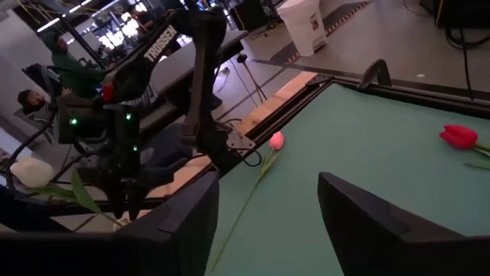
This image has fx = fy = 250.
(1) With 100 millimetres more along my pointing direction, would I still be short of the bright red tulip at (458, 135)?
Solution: Yep
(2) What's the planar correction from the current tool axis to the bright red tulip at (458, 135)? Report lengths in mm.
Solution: 320 right, 74 down
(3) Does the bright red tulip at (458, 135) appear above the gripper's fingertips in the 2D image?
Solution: Yep
